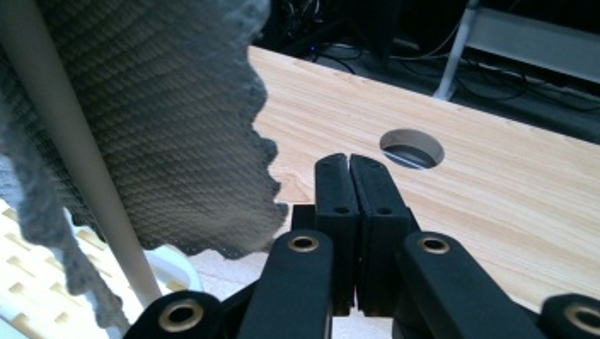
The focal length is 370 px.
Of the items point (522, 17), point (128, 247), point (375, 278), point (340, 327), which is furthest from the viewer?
point (522, 17)

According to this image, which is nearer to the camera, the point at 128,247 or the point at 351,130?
the point at 128,247

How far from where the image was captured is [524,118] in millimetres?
1463

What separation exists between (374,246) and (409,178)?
0.193 m

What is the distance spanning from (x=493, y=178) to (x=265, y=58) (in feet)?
0.813

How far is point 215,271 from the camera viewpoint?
203 millimetres

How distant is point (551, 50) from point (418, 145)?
4.219 ft

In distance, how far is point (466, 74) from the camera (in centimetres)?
171.1

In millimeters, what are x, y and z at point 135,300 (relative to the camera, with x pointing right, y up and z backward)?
(-76, -61, -174)

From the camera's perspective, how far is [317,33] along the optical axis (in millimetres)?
1732

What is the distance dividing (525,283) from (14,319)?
0.252m

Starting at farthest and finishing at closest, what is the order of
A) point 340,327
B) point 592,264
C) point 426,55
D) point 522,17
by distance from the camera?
point 426,55, point 522,17, point 592,264, point 340,327

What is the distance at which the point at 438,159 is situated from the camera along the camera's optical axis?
0.276 m

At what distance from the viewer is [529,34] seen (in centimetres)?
124.7

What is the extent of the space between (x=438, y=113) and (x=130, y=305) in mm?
273

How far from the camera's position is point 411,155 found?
0.279 m

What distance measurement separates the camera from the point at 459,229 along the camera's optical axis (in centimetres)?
22.5

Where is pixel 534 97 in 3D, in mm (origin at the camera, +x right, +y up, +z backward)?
(1031, 315, -1578)

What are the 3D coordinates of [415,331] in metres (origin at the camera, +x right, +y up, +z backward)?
(0.022, -0.031, -0.070)

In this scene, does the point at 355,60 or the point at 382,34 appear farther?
the point at 355,60

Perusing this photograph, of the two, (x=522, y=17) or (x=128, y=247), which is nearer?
(x=128, y=247)

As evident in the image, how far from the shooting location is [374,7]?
4.998 ft

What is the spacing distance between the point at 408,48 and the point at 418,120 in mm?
1702
